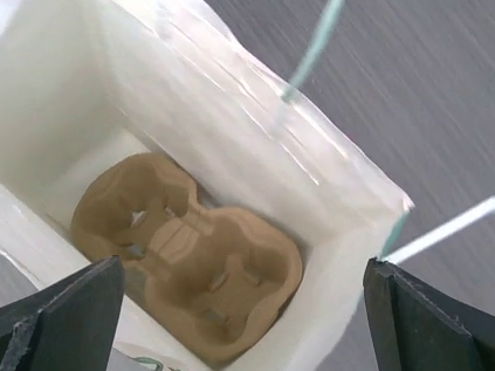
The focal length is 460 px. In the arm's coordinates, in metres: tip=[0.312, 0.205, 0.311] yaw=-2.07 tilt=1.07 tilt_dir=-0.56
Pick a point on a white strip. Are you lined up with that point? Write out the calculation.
White strip: pixel (489, 206)
Going straight down, the gripper lands at: (213, 294)
Error right in the picture ~ 0.289 m
Error up in the picture ~ 0.096 m
Picture right, in the arm's axes = (cos(yaw), sin(yaw)) = (cos(-2.07), sin(-2.07)) = (-0.479, -0.878)
Picture up, in the arm's axes = (-sin(yaw), cos(yaw)) = (0.878, -0.479)
Move = error right * picture right + error up * picture up = 0.289 * (-0.479, -0.878) + 0.096 * (0.878, -0.479) = (-0.054, -0.300) m
Goal = tip + move = (0.312, 0.205) + (-0.054, -0.300) = (0.258, -0.095) m
Distance to move = sqrt((-0.054)**2 + (-0.300)**2) = 0.305 m
Lined up (within 0.02 m)? 0.305 >= 0.02, so no
